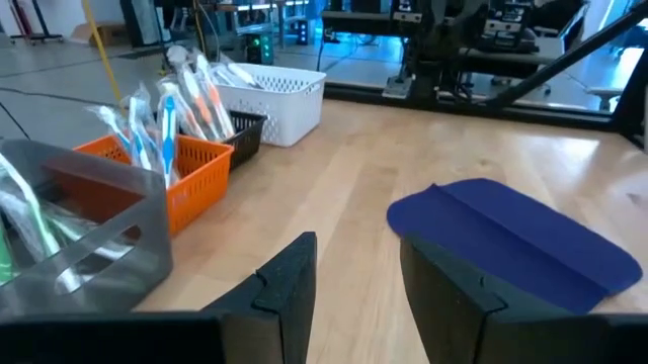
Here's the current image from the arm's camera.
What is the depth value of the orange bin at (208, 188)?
33.7 cm
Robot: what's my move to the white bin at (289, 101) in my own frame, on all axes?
left 6.3 cm, then up 1.0 cm, then forward 36.7 cm
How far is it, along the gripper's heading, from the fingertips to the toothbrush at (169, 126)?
27.8 cm
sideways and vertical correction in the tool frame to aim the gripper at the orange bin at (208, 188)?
left 13.3 cm, then down 6.3 cm
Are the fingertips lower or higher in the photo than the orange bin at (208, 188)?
lower
